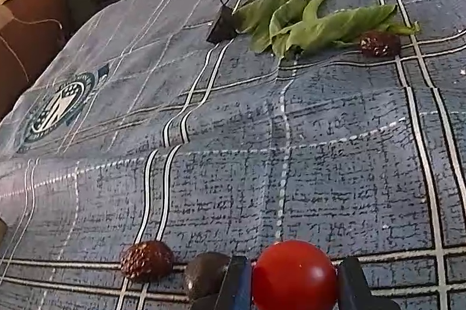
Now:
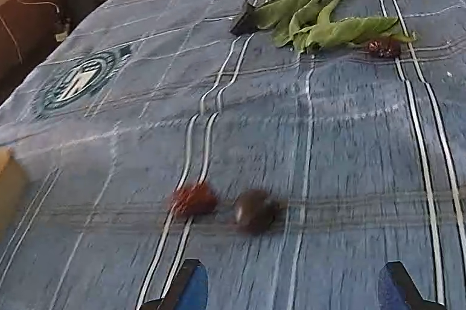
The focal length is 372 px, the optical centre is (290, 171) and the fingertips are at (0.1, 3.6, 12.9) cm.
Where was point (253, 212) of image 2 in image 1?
[206, 284]
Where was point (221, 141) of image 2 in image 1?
[181, 182]
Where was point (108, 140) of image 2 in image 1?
[71, 182]
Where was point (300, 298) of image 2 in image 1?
out of view
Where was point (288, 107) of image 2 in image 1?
[260, 133]
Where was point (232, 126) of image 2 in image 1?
[195, 161]
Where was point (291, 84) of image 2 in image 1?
[263, 102]
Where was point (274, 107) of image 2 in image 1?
[245, 133]
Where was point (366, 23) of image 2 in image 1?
[356, 15]
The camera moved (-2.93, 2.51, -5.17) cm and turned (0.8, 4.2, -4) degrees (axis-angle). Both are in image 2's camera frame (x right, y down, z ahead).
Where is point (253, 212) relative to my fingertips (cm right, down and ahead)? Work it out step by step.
In image 1: (206, 284)
Lens distortion: small
Corrected for the turn = (206, 284) rotated by (-0.8, -4.2, 4) degrees = (168, 285)
Disparity in x = 168 − 253 = -85 px
Pixels from centre = 168 − 290 = -122 px
Depth = (focal length × move right − pixels from centre × move ahead) / disparity = (372 × (-2.93) − (-122) × (-5.17)) / (-85) = (-1089.96 − 630.74) / (-85) = -1720.7 / (-85) = 20.2 cm
Right of the camera = (x − centre x) × depth / focal length = (253 − 290) × 20.2 / 372 = -2.0 cm
Down from the camera = (y − centre y) × depth / focal length = (212 − 171) × 20.2 / 372 = 2.2 cm
From the fingertips = (right, down, depth) − fingertips = (-2.0, 2.2, 20.2) − (0.1, 3.6, 12.9) = (-2.1, -1.4, 7.3) cm
Is that point where the fingertips would close? no
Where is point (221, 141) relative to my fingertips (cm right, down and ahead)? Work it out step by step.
In image 1: (181, 182)
Lens distortion: small
Corrected for the turn = (181, 182) rotated by (-0.8, -4.2, 4) degrees = (150, 179)
Disparity in x = 150 − 221 = -71 px
Pixels from centre = 150 − 290 = -140 px
Depth = (focal length × move right − pixels from centre × move ahead) / disparity = (372 × (-2.93) − (-140) × (-5.17)) / (-71) = (-1089.96 − 723.8) / (-71) = -1813.76 / (-71) = 25.5 cm
Right of the camera = (x − centre x) × depth / focal length = (221 − 290) × 25.5 / 372 = -4.7 cm
Down from the camera = (y − centre y) × depth / focal length = (141 − 171) × 25.5 / 372 = -2.1 cm
From the fingertips = (right, down, depth) − fingertips = (-4.7, -2.1, 25.5) − (0.1, 3.6, 12.9) = (-4.8, -5.7, 12.6) cm
Is that point where the fingertips would close? no
